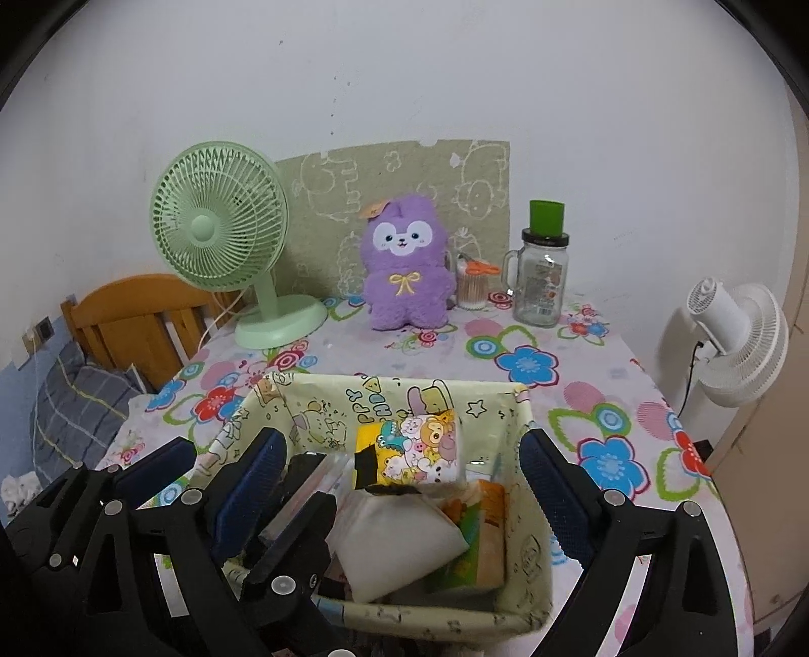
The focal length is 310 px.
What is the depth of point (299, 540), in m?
0.081
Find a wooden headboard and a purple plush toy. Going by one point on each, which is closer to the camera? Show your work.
Wooden headboard: at (136, 314), depth ≈ 62.5 cm
Purple plush toy: at (407, 263), depth ≈ 43.5 cm
Comparison: 43.5 < 62.5
Closer to the camera: purple plush toy
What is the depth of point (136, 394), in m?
0.656
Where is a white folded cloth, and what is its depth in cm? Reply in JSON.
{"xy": [399, 541], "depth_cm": 14.7}
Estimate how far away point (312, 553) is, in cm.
8.1
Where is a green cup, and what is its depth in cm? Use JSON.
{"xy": [546, 217], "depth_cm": 36.4}
